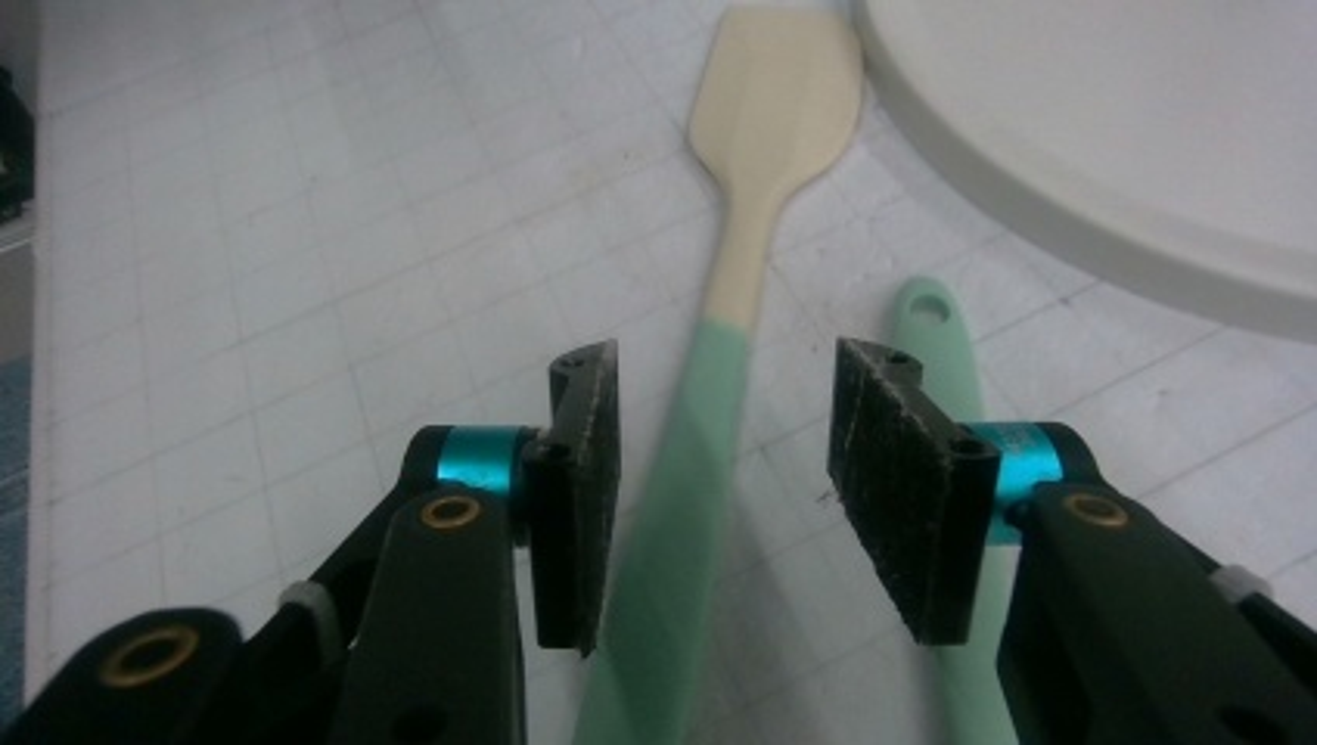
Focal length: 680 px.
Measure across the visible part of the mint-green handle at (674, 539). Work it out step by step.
Actual size ≈ 1.7 cm
Opposite edges: (630, 528), (717, 550)
Size in pixels = √((717 − 630)² + (550 − 528)²) = 90 px
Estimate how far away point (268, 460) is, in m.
0.144
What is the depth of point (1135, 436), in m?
0.124
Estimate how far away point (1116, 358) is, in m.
0.131
